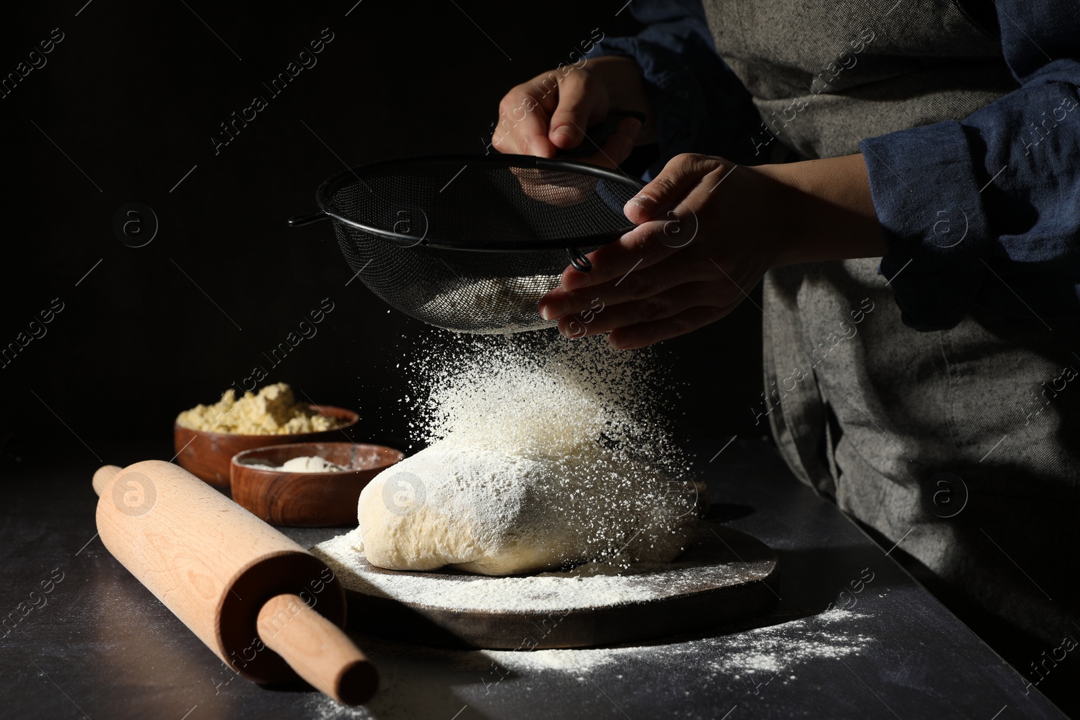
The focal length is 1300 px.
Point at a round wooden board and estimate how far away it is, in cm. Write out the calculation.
Position in the image: (570, 624)
Endpoints: (350, 615), (768, 588)
Size in the image = sqrt((768 - 350)**2 + (615 - 588)**2) = 419 px
Actual size ~ 24.8 cm
Depth = focal length * actual size / size in the image = 1300 * 24.8 / 419 = 76.9 cm
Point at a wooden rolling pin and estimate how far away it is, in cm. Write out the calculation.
Position in the image: (232, 579)
Endpoints: (98, 471), (372, 693)
Size in the image = sqrt((372 - 98)**2 + (693 - 471)**2) = 353 px
Actual size ~ 19.4 cm
Depth = focal length * actual size / size in the image = 1300 * 19.4 / 353 = 71.4 cm
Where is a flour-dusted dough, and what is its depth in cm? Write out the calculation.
Position in the image: (513, 514)
Endpoints: (361, 511), (694, 517)
Size in the image = sqrt((694 - 361)**2 + (517 - 511)**2) = 333 px
Actual size ~ 21.4 cm
Depth = focal length * actual size / size in the image = 1300 * 21.4 / 333 = 83.5 cm
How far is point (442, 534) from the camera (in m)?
0.810
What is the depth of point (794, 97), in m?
1.029
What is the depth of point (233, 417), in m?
1.119
